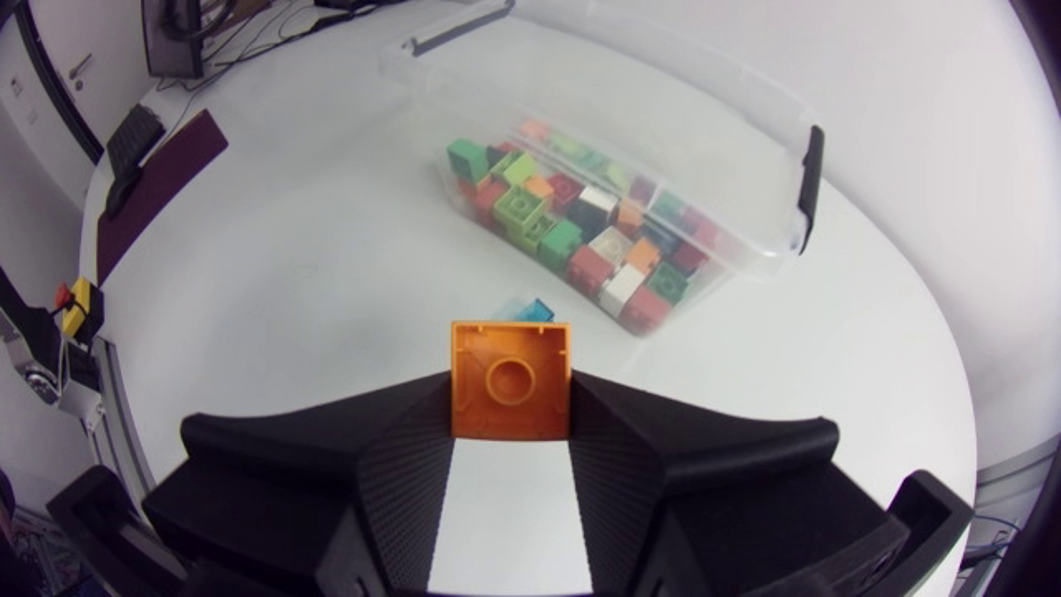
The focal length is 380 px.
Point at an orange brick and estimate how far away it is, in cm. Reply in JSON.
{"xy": [511, 380], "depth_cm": 9.2}
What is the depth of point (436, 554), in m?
0.217
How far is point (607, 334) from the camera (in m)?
0.302
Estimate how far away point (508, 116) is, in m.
0.176
